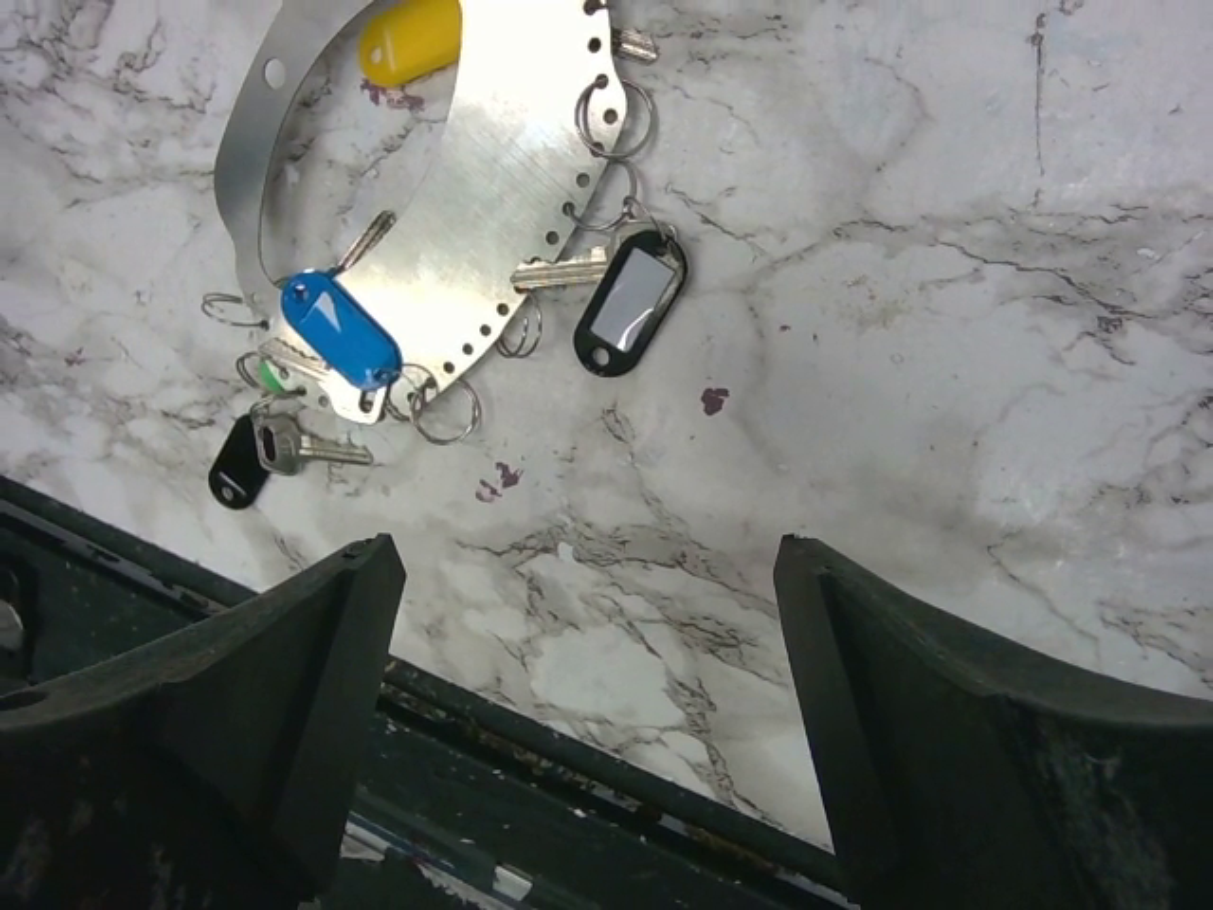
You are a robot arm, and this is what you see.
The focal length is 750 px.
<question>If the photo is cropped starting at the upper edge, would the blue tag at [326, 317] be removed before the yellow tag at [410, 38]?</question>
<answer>No.</answer>
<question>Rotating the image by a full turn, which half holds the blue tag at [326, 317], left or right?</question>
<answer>Left.</answer>
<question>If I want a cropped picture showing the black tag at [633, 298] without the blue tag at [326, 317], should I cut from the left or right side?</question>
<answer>Left.</answer>
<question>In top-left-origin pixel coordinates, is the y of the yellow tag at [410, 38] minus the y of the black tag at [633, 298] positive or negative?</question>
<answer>Negative.</answer>
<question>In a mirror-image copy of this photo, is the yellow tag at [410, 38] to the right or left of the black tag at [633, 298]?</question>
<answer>Right.</answer>
